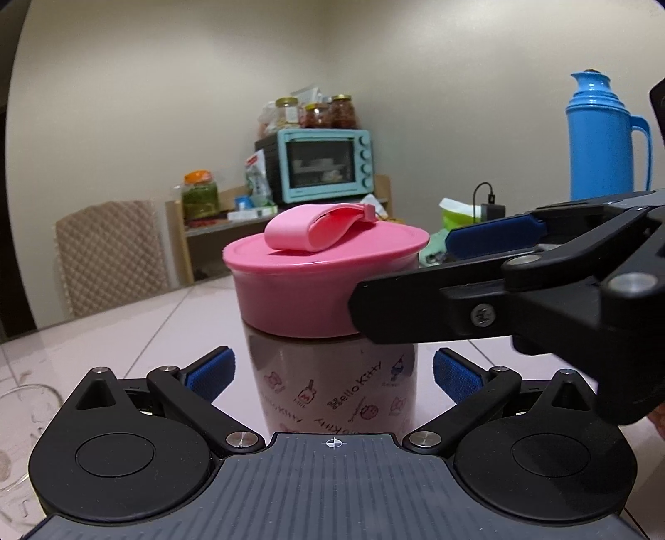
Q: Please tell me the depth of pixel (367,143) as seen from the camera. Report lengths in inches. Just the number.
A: 49.1
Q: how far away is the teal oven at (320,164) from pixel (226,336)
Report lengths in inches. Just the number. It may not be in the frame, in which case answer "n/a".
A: 40.6
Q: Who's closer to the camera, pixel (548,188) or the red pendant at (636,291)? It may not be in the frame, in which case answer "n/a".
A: n/a
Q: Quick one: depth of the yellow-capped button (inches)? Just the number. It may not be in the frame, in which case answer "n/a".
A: n/a
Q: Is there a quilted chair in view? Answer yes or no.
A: Yes
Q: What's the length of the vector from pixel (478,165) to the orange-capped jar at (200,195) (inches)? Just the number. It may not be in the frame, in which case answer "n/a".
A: 39.4
